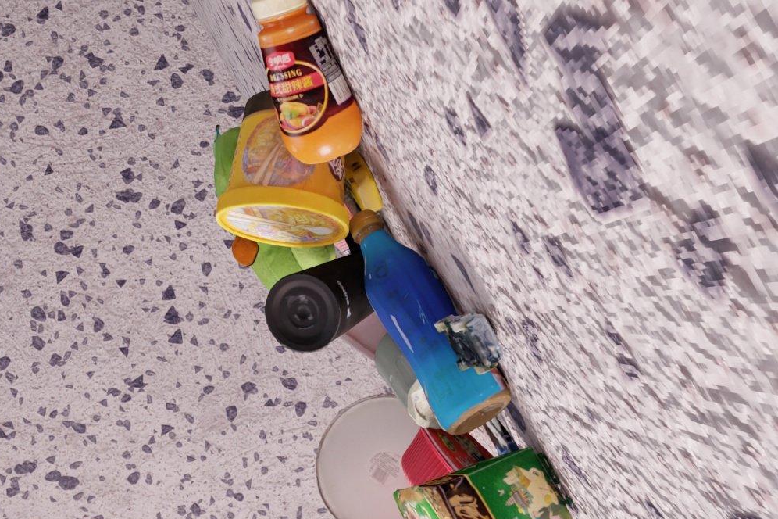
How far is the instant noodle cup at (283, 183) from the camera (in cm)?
65.4
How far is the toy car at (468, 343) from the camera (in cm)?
52.5
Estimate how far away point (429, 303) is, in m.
0.593
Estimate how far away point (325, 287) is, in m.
0.672
